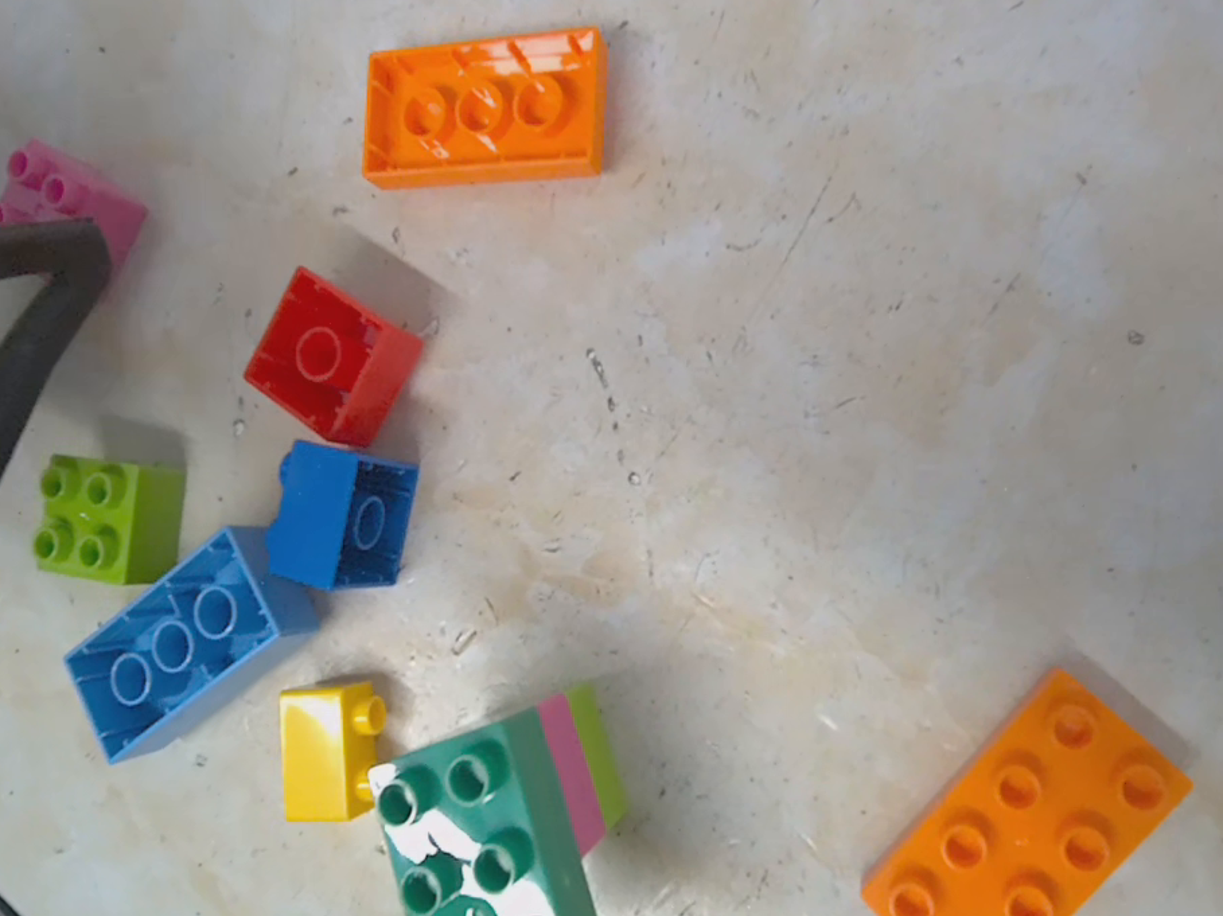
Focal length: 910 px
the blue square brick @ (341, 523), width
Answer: The span of the blue square brick @ (341, 523) from edge to edge is 0.032 metres.
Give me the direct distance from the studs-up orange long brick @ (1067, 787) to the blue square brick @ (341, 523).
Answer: Measured in 3D, the distance from the studs-up orange long brick @ (1067, 787) to the blue square brick @ (341, 523) is 0.167 metres.
